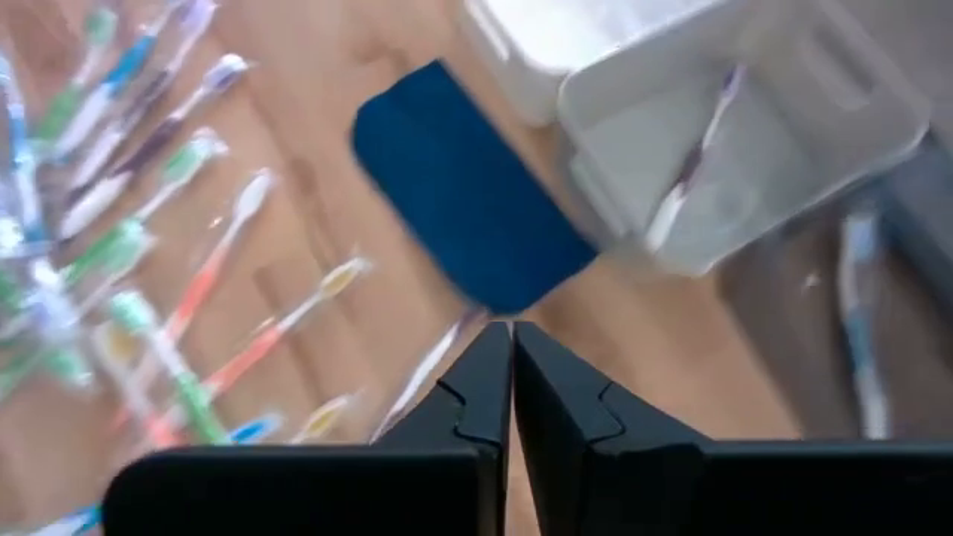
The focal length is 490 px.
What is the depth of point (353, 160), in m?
0.36
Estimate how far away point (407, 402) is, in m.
0.31
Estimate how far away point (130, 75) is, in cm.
36.8
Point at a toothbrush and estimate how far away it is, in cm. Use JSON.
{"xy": [97, 194], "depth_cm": 34.1}
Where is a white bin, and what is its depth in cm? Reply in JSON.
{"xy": [825, 121], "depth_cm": 33.7}
